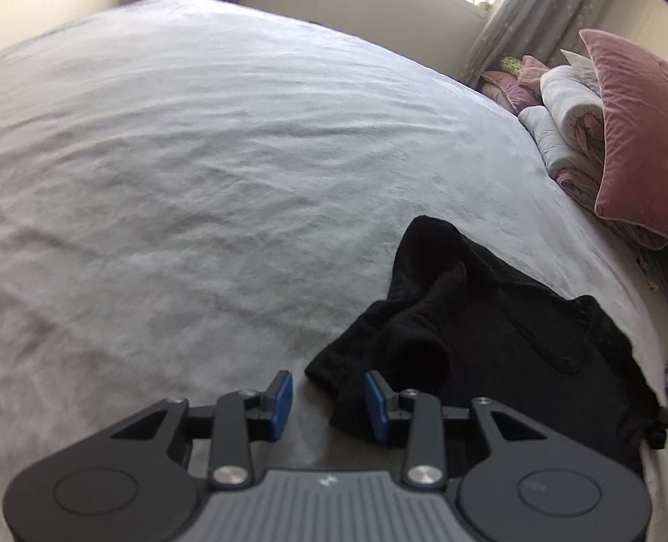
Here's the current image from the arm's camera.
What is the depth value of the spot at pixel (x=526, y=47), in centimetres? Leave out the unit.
146.9
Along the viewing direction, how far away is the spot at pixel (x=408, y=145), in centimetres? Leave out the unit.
42.6
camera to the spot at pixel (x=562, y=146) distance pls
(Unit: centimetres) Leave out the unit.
69.1
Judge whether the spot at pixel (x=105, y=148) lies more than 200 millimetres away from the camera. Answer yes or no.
yes
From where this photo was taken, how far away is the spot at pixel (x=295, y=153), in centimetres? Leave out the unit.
31.4
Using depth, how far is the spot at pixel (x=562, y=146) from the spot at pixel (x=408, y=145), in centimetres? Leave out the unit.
59.9
